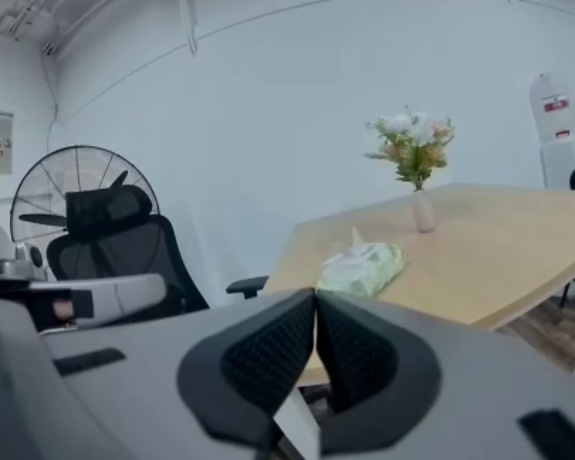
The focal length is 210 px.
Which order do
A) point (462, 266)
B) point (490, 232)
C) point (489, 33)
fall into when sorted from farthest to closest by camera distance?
1. point (489, 33)
2. point (490, 232)
3. point (462, 266)

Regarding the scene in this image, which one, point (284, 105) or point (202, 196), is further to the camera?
point (202, 196)

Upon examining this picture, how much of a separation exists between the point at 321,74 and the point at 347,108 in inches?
10.20

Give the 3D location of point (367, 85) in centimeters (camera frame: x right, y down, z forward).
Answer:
(44.0, -81.8, 98.9)

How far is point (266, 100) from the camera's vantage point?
3.635 feet

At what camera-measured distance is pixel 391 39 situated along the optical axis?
2.879 ft

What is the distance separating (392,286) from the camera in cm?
37.5

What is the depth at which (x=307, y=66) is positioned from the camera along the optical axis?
101.7 cm

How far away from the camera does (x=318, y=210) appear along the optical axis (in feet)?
3.993

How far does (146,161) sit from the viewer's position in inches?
52.39

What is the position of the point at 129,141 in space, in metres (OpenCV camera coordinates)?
(-1.161, -0.578, 1.321)

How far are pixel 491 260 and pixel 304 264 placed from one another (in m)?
0.460

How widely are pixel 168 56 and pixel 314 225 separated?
151.8 centimetres

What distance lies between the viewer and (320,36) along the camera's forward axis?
0.952 meters

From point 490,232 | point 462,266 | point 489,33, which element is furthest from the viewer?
point 489,33

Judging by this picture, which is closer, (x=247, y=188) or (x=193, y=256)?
(x=247, y=188)

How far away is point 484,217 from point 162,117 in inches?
69.33

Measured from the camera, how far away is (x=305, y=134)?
1122 millimetres

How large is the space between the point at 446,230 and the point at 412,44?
4.043 feet

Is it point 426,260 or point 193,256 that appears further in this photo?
point 193,256

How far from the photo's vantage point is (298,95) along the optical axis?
42.20 inches

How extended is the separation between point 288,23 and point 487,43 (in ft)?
4.652

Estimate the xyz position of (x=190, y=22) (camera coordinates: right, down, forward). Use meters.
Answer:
(-0.751, -1.383, 1.032)
